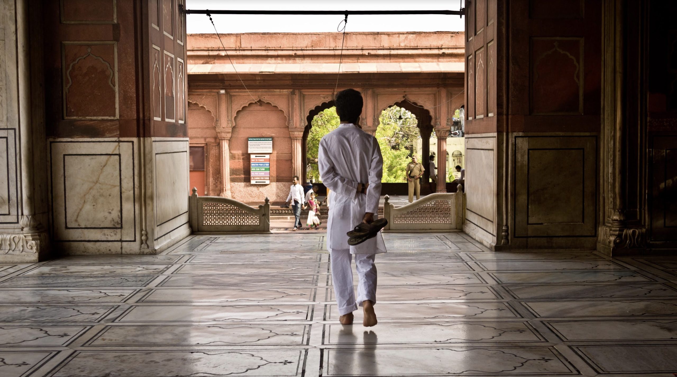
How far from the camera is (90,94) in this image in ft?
21.8

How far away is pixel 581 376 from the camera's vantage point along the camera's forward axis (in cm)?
310

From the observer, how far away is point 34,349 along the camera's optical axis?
3586 mm

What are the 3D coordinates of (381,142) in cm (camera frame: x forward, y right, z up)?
(2803, 189, 203)

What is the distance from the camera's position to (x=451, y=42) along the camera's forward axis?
15516mm

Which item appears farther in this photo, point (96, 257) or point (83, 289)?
point (96, 257)

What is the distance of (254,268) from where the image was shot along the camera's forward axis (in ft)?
19.8

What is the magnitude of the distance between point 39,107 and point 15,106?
0.77 ft

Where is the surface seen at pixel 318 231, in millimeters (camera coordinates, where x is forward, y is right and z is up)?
(9531, -299, -639)

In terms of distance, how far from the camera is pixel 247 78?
14.9 metres

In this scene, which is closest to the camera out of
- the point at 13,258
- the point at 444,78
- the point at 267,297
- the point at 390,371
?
the point at 390,371

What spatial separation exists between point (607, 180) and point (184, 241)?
4.89 m

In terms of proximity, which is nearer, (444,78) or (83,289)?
(83,289)

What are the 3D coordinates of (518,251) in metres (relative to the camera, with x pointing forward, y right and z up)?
(6.85, 1.93, -0.68)

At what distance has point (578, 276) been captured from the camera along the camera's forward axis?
18.1 ft

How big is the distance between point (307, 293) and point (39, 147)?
345 cm

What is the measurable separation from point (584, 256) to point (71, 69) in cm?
565

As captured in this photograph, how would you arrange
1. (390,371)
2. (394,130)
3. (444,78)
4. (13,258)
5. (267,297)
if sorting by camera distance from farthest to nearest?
(394,130) > (444,78) > (13,258) > (267,297) > (390,371)

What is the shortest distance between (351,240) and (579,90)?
425cm

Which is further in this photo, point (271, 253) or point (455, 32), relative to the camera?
point (455, 32)

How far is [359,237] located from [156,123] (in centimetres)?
408

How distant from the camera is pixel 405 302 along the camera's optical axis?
15.2ft

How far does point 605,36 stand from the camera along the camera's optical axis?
6.69 m
